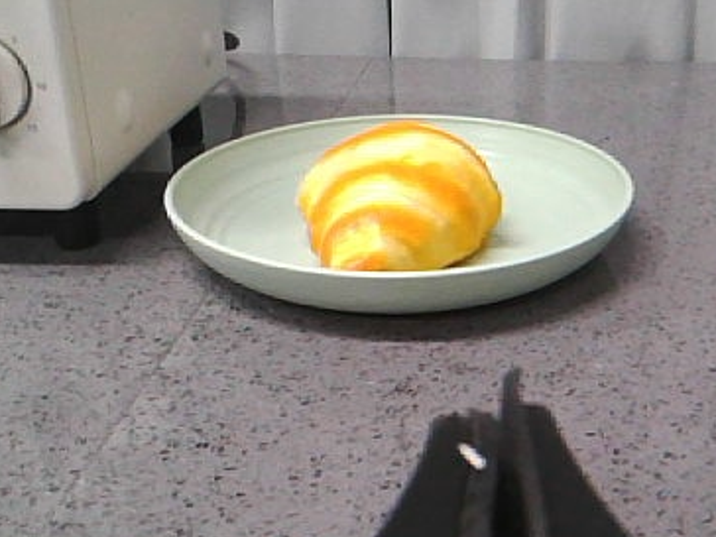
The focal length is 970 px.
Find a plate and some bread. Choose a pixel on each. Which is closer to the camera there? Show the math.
Plate: pixel (231, 205), depth ≈ 42.7 cm
Bread: pixel (400, 195), depth ≈ 36.7 cm
Compare the depths: 36.7 < 42.7
Answer: bread
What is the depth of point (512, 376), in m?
0.306
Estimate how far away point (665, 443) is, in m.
0.289
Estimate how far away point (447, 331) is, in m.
0.351
